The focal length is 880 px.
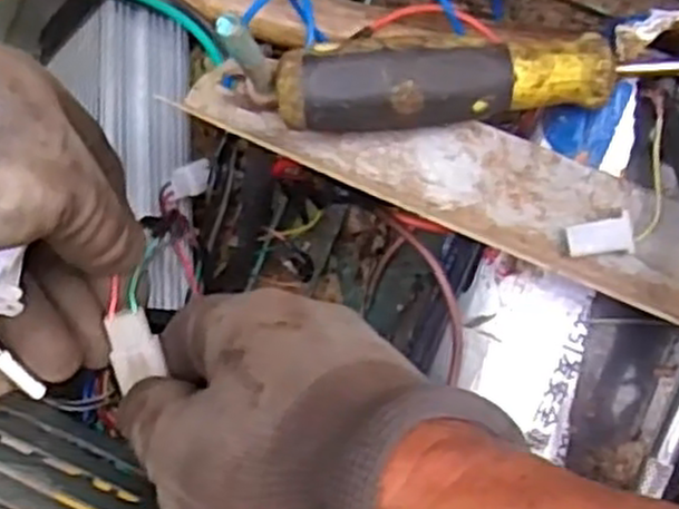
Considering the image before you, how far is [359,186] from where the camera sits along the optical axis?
0.29 meters

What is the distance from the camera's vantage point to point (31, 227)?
9.35 inches

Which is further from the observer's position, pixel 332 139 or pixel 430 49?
pixel 332 139

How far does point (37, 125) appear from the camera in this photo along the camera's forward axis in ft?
0.77

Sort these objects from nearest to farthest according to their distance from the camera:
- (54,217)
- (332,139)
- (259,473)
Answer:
(259,473) < (54,217) < (332,139)

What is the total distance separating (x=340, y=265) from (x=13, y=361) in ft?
0.72

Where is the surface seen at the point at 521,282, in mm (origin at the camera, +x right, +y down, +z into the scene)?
(59, 9, 281)

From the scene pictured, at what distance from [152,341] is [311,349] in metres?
0.08

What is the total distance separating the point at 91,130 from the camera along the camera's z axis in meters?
0.30

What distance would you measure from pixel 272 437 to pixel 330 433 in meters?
0.02

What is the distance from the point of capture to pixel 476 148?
0.28 m

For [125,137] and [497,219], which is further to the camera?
[125,137]

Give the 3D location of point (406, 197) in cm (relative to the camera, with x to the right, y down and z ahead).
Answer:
(2.2, -1.9, 28.7)

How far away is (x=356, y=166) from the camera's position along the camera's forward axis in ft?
0.95

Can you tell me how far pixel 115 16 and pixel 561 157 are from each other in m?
0.21

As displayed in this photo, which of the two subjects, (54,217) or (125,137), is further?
(125,137)

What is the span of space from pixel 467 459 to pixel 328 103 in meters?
0.11

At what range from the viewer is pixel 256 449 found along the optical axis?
0.727 feet

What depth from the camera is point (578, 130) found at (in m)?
0.28

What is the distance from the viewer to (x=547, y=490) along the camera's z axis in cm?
19.4

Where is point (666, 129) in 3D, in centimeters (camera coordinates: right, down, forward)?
(10.1, -3.9, 26.5)

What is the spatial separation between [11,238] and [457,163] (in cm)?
13.7

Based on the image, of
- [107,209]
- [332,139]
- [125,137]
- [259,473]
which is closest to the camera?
[259,473]
